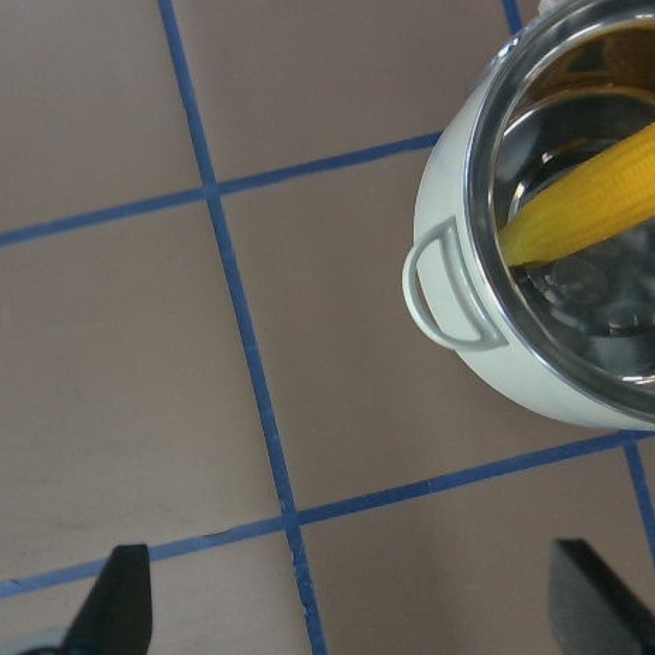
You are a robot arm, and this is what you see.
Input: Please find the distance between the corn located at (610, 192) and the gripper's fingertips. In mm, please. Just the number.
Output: 296
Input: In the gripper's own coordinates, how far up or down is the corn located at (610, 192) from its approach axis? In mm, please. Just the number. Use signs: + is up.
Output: 108
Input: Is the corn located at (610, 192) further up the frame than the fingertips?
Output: yes
